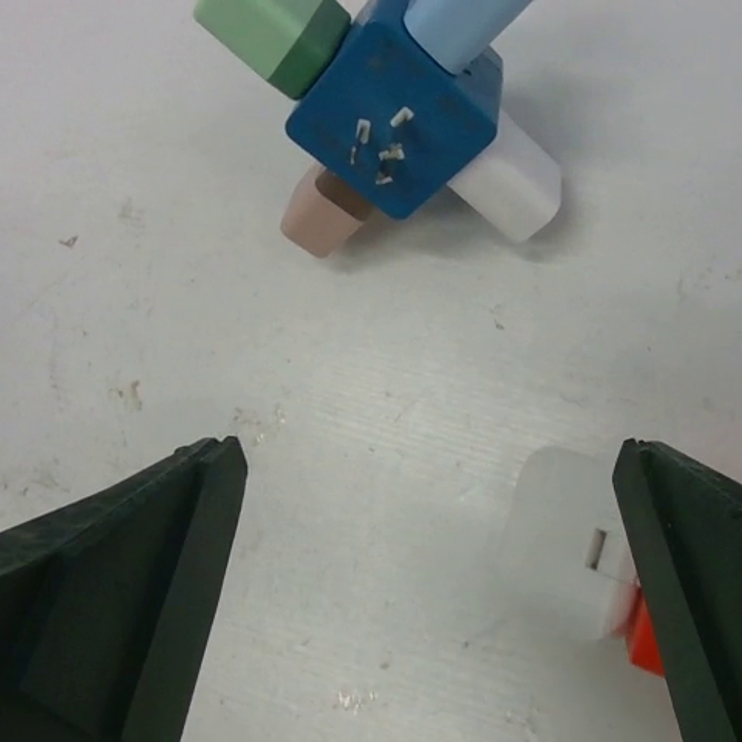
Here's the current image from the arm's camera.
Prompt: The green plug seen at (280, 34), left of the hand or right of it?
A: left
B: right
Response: A

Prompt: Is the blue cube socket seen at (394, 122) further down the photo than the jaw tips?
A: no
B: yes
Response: A

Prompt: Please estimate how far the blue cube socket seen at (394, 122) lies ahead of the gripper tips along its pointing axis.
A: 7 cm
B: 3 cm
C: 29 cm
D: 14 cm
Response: D

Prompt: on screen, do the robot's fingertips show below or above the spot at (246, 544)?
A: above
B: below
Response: A

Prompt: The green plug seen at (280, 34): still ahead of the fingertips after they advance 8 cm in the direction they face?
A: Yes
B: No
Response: A

